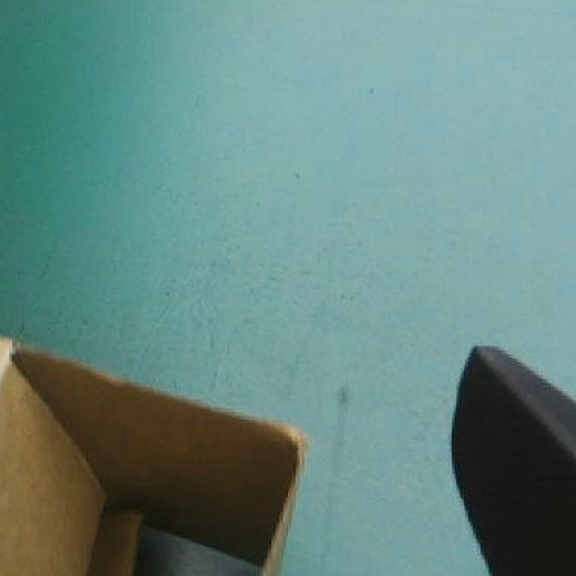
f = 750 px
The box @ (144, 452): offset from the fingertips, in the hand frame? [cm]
About 3.2 cm left, 13.6 cm down and 15.1 cm forward.
